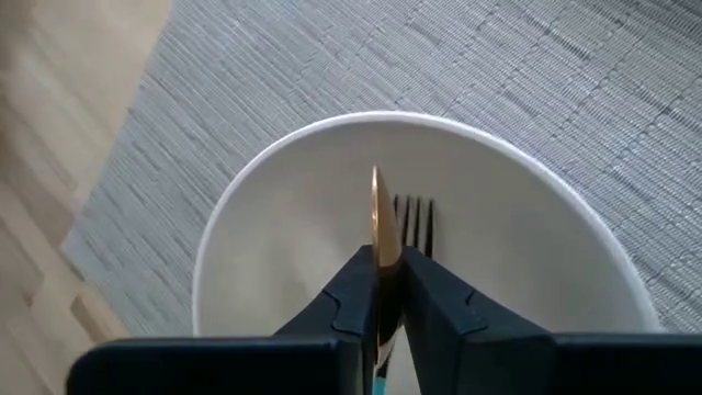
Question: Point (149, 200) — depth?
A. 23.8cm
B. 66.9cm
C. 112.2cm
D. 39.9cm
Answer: A

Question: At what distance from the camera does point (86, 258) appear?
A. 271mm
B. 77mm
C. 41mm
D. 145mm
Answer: A

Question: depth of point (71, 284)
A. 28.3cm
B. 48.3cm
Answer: A

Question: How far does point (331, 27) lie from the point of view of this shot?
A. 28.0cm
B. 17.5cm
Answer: B

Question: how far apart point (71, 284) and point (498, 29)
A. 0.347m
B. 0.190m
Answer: A

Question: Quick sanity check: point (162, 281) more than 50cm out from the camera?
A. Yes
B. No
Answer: B

